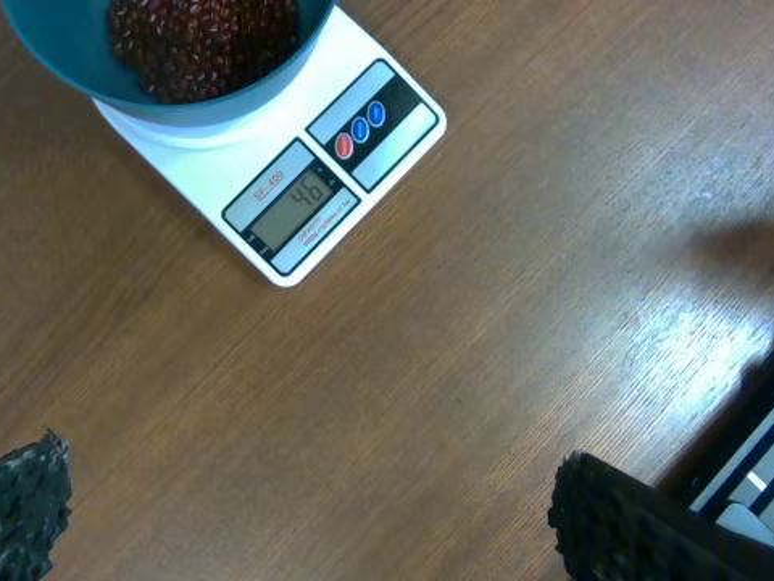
The distance from the gripper fingertips to the display located at 310,192 is what? A rough figure will do.
Roughly 243 millimeters.
What forward distance along the approach axis separates the fingertips from the white scale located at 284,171? A rough figure will do.
247 millimeters forward.
Alignment to the round teal-blue plastic bowl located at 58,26, two components please: lateral and vertical. A rough figure will do.
Go 139 millimeters to the left and 77 millimeters up.
State the lateral offset of the white scale with respect to the gripper tips. A rough figure will do.
Looks like 22 millimeters to the left.
How far back from the lens is the round teal-blue plastic bowl? A rough figure will do.
Maybe 276 millimeters.
